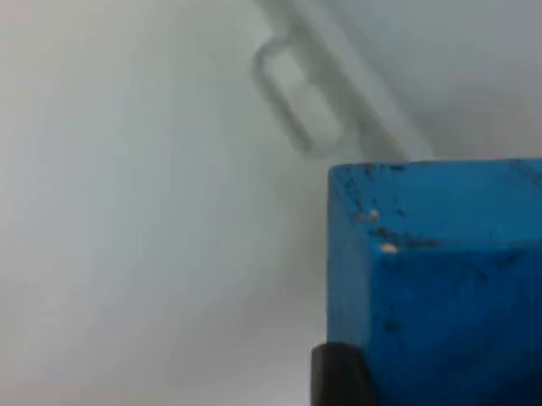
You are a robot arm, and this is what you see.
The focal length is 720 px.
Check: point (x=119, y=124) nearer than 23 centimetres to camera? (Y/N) N
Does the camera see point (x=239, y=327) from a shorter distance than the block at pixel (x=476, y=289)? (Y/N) N
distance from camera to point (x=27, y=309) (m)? 0.370 metres
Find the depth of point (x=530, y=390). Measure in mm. 110 millimetres
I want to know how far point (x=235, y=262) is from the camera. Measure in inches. 14.8 inches
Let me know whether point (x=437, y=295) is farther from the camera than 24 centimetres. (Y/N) N
